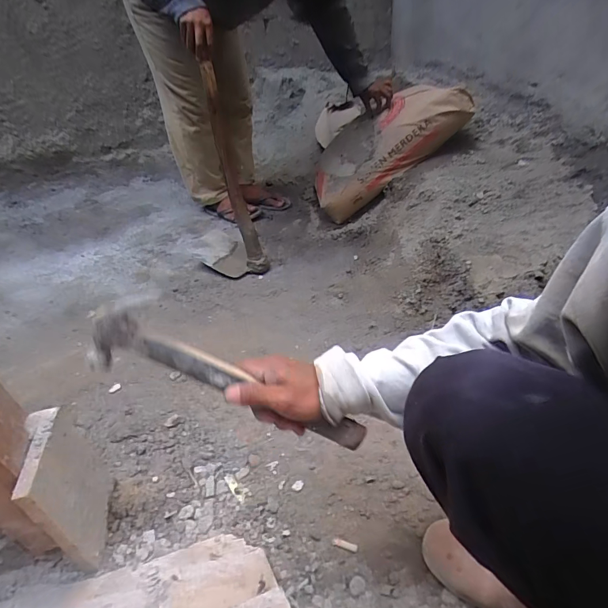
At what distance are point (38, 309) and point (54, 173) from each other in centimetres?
108.5

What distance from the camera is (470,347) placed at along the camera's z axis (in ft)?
1.34

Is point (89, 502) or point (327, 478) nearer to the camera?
point (89, 502)

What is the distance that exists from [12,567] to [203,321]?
61.7 centimetres

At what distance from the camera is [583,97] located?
1143 mm

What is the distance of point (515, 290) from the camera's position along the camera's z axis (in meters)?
0.96

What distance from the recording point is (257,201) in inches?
60.75

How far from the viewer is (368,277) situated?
1.11m

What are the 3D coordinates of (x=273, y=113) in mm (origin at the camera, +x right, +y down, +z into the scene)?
(-157, -974, 2035)

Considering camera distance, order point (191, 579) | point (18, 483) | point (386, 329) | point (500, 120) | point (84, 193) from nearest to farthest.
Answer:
1. point (18, 483)
2. point (191, 579)
3. point (386, 329)
4. point (500, 120)
5. point (84, 193)

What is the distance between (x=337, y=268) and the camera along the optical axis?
4.026 ft

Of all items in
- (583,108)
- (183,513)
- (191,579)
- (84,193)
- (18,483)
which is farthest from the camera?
(84,193)

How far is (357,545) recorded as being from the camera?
0.59 meters

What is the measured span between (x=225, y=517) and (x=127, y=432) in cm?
29.3

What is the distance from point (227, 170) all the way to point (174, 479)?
807 millimetres

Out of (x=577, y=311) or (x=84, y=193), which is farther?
(x=84, y=193)

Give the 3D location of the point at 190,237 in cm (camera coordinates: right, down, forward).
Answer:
(-41.7, -24.4, 146.2)

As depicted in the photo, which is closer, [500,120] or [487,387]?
[487,387]

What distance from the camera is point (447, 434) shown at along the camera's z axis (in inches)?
10.73

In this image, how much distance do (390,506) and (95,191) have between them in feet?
6.09

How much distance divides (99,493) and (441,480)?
0.53 meters

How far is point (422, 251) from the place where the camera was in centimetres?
102.5

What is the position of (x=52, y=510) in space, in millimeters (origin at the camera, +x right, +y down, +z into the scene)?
(-296, 243, 469)
